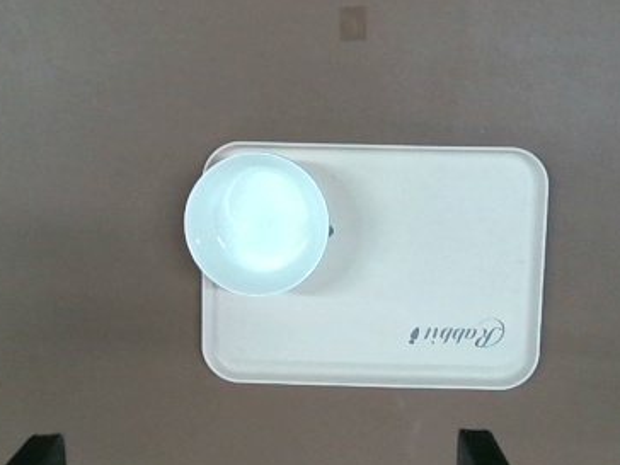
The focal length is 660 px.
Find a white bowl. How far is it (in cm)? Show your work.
Position in the image: (258, 225)
Opposite edges: (184, 223), (329, 223)
Span in pixels = 329 - 184 = 145 px
Physical span ~ 12.2 cm
Distance = focal length * physical span / span in pixels = 660 * 12.2 / 145 = 55.5 cm
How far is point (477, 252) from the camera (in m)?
0.595
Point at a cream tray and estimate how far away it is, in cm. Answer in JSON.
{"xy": [438, 271], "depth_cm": 59.8}
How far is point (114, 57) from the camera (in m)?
0.590
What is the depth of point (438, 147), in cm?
58.8
